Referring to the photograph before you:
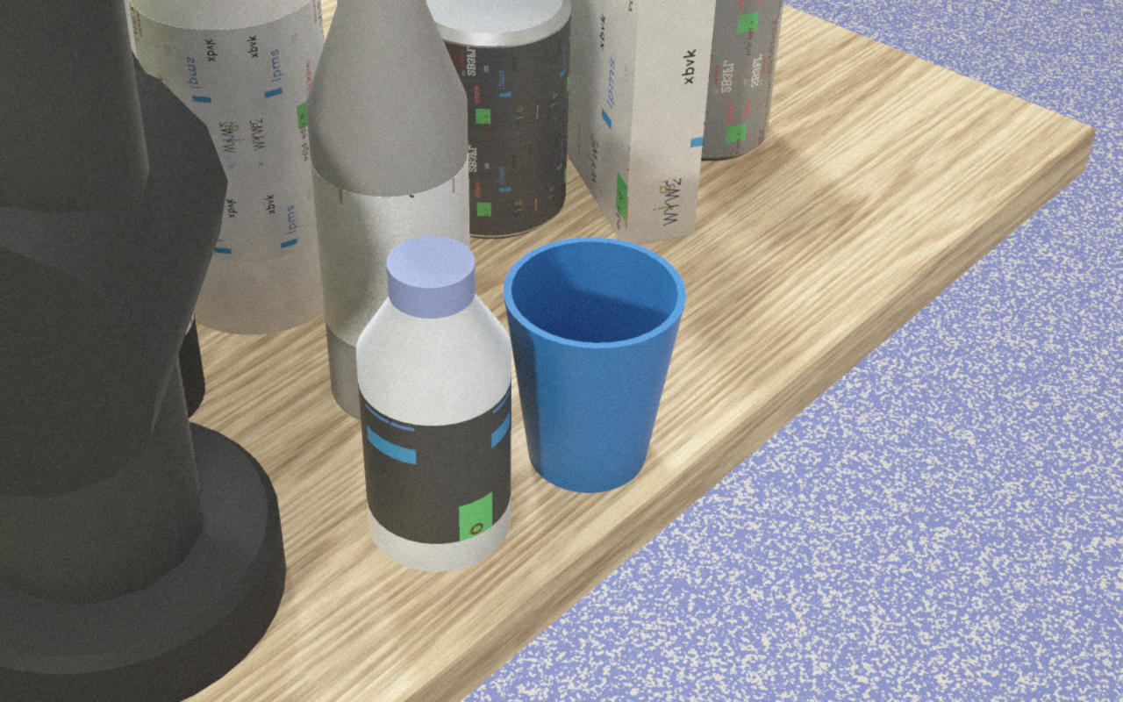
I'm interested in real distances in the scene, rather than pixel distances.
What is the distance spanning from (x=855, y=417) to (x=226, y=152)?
4.983 feet

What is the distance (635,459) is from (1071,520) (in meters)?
1.433

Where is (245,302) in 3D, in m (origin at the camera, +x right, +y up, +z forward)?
(-0.138, 0.021, 0.695)

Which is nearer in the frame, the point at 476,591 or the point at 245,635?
the point at 245,635

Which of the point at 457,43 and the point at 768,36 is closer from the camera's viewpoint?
the point at 457,43

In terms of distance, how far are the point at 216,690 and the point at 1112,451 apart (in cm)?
168.3

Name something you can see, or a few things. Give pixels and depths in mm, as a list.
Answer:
- bottle [435, 411]: 550 mm

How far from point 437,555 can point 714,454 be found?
0.135 metres

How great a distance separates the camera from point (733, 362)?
2.295 feet

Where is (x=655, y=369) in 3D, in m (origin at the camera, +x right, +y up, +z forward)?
(0.035, -0.007, 0.597)

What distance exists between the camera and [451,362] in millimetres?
545

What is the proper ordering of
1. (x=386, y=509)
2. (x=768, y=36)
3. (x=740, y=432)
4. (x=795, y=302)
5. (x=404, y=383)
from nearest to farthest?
(x=404, y=383)
(x=386, y=509)
(x=740, y=432)
(x=795, y=302)
(x=768, y=36)

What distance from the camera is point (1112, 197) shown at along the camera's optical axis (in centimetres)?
247.4

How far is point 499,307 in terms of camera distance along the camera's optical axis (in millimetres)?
726

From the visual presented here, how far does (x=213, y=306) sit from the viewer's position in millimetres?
699

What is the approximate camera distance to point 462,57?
701 mm

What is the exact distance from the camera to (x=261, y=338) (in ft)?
2.312

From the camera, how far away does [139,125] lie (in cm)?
46.9
